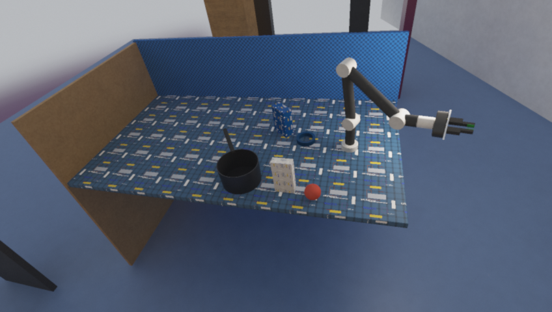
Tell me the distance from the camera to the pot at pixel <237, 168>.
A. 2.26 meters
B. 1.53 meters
B.
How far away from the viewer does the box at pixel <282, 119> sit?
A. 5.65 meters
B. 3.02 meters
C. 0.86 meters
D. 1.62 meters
D.
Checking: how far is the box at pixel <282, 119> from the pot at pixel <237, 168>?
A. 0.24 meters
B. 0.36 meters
B.
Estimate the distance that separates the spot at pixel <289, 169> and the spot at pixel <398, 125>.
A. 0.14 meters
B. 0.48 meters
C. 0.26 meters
B.
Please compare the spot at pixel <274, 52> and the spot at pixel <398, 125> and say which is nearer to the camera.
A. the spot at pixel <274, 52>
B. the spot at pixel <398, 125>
B.
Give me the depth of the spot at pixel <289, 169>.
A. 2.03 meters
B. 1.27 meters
B.
